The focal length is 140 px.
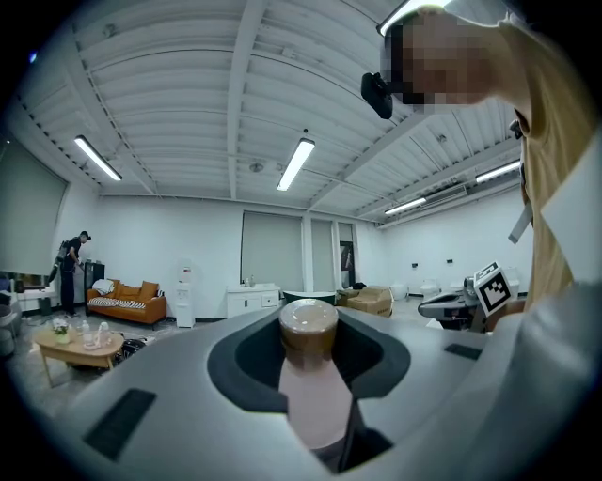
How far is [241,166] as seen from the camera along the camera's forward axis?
2.167m

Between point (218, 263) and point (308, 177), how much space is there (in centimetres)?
255.8

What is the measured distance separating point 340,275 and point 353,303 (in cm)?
130.7

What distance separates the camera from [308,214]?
3.883 meters

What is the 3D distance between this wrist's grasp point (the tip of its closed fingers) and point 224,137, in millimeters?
2279

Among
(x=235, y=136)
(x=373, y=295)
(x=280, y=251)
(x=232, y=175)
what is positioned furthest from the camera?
(x=280, y=251)

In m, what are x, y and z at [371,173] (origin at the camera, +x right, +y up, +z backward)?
(1.287, 1.257, -2.432)

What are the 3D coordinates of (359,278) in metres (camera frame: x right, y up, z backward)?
(1.728, -1.225, -4.131)

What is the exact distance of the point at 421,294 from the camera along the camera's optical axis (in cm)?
345.8

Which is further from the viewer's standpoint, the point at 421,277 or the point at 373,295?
the point at 421,277

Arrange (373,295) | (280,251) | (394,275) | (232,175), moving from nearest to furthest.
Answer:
1. (232,175)
2. (373,295)
3. (280,251)
4. (394,275)

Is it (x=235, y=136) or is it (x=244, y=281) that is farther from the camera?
(x=244, y=281)

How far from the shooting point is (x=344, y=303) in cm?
309.4

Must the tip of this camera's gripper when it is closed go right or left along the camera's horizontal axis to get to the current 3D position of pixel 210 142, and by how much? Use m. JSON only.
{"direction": "left", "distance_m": 1.310}

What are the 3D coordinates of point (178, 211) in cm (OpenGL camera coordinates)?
(-276.7, 60.0, -252.0)

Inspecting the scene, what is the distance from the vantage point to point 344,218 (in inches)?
173.06

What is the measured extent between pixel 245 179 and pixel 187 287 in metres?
2.338

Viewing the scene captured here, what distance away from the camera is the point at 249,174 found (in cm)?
239.5

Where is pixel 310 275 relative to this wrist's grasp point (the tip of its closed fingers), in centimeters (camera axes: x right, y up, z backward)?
(17.5, -88.0, -341.2)

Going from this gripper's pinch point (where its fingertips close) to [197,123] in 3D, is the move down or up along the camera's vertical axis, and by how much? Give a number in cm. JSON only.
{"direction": "up", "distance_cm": 147.1}

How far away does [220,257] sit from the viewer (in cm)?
278.5

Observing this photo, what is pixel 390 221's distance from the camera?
14.948 feet

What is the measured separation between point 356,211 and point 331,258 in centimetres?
166.3

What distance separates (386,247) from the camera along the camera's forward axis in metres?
4.843

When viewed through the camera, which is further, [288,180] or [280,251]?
[280,251]

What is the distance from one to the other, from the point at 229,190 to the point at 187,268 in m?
1.854

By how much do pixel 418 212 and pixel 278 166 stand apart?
404.5 centimetres
